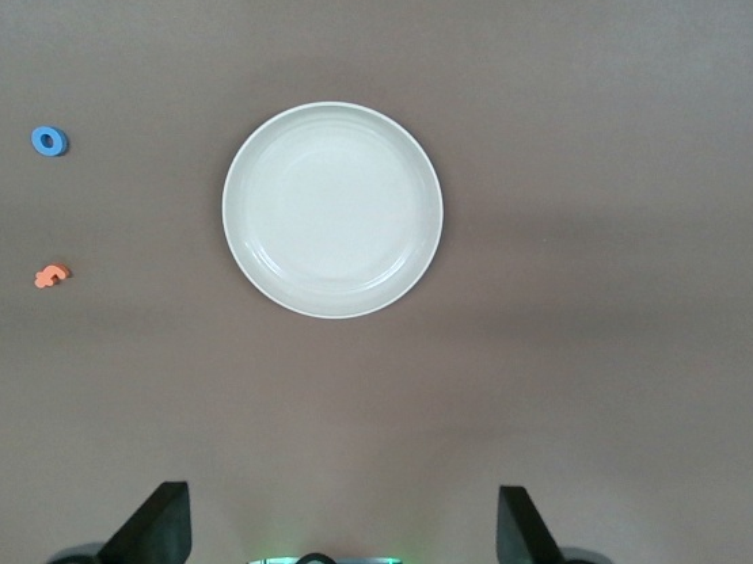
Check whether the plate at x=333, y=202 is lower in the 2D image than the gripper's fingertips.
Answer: No
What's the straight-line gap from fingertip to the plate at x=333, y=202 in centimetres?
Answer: Around 36.2cm
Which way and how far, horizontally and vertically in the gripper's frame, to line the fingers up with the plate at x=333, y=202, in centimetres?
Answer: Left 3.3cm, up 11.7cm
